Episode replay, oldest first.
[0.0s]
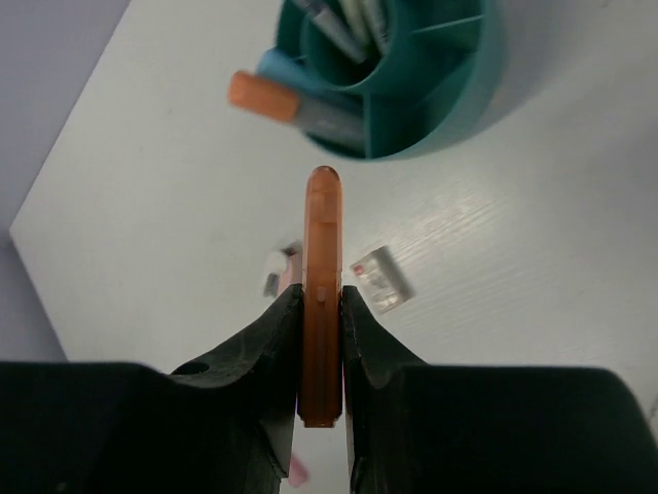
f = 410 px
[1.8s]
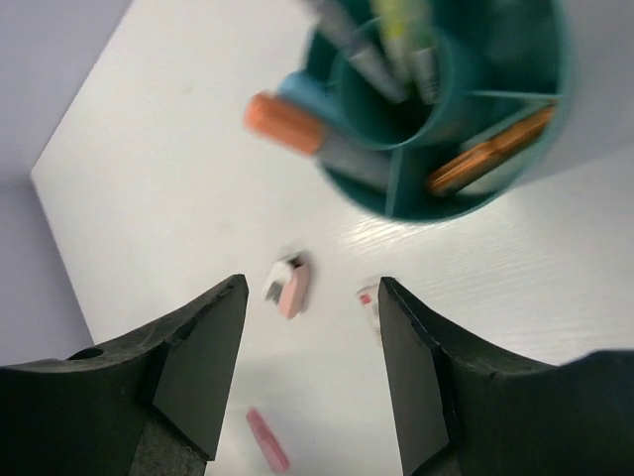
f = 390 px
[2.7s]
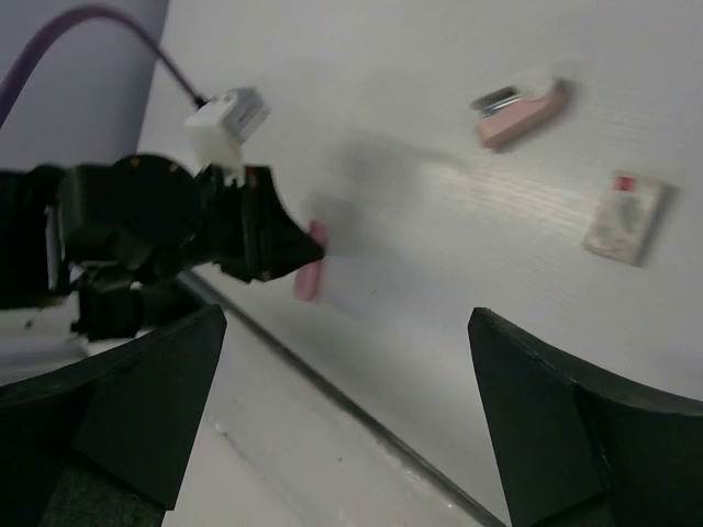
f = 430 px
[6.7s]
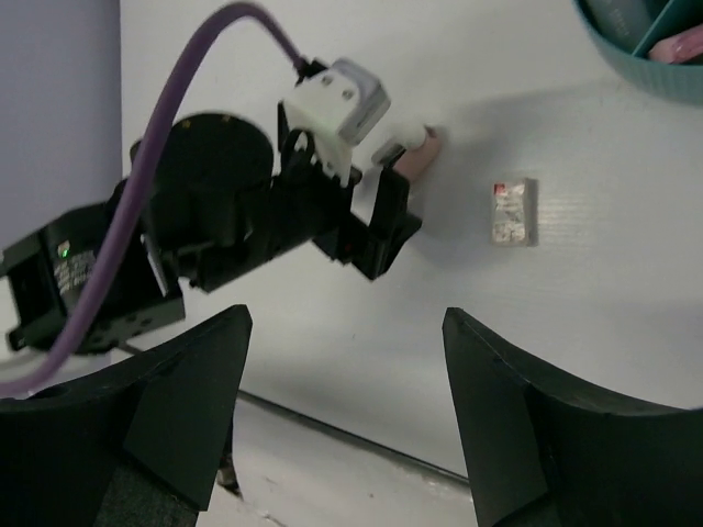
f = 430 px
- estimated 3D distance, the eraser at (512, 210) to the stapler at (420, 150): 9.8cm.
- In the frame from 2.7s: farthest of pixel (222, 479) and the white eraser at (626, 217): Pixel (222, 479).
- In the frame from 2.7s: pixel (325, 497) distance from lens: 43.3cm.
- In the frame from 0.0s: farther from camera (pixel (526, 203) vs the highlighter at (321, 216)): Pixel (526, 203).
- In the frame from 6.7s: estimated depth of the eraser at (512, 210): 34.3cm.
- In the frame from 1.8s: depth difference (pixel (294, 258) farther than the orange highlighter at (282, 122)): 17.8cm.
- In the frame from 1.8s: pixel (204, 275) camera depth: 51.8cm.
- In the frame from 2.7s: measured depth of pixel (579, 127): 30.1cm.
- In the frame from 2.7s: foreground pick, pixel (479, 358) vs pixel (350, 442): Pixel (479, 358).
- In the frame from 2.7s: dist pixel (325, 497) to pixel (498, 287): 28.1cm.
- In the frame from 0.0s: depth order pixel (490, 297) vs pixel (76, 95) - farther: Pixel (76, 95).
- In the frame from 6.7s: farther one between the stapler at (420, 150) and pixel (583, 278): The stapler at (420, 150).
